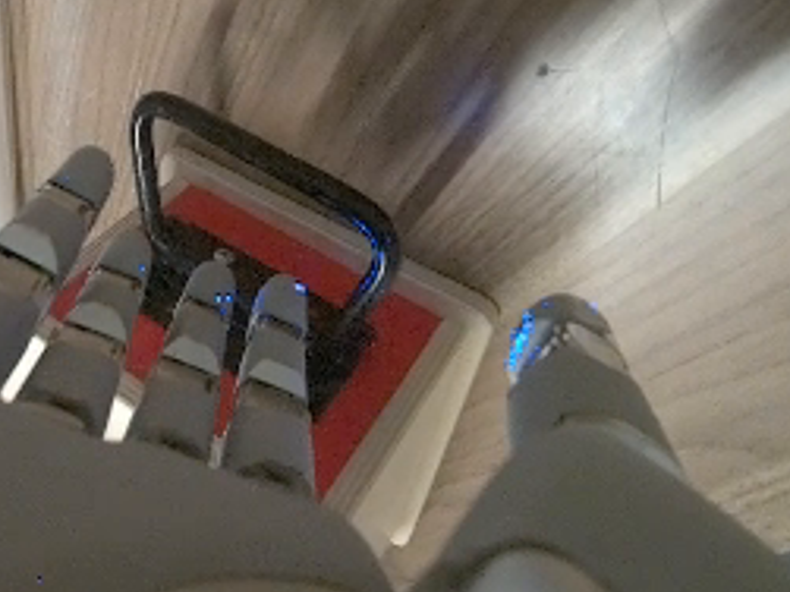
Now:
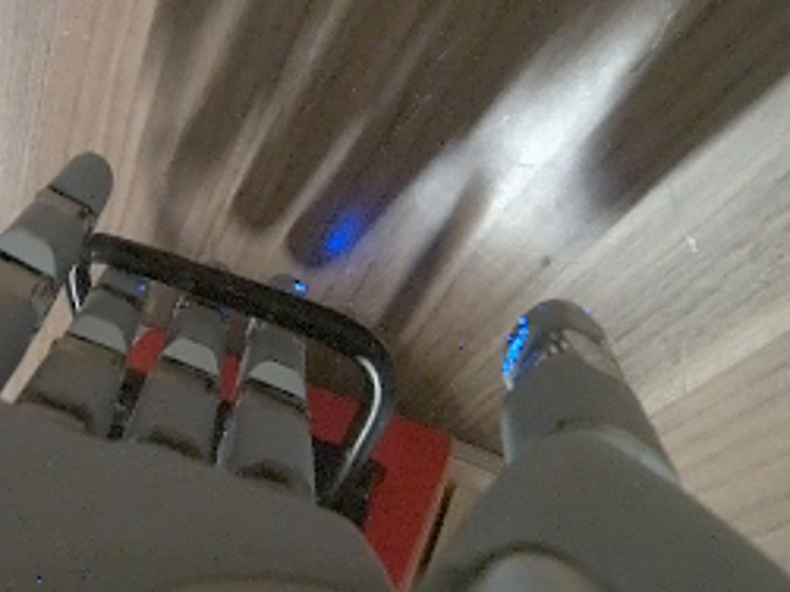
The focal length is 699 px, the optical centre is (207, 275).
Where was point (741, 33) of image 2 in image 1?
out of view
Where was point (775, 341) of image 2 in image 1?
[743, 144]
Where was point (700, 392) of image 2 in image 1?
[673, 200]
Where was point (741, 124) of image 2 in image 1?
out of view
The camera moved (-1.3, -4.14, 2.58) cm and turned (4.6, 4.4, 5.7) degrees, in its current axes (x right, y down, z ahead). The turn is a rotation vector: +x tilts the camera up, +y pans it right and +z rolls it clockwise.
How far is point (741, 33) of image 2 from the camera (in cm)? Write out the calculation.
Same point in image 1: out of view, so can't triangulate
Estimated depth ≈ 13.1 cm
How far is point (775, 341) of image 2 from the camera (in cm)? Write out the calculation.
Same point in image 1: (743, 144)
Lens distortion: small, but non-square pixels can throw off triangulation
Estimated depth ≈ 15.7 cm
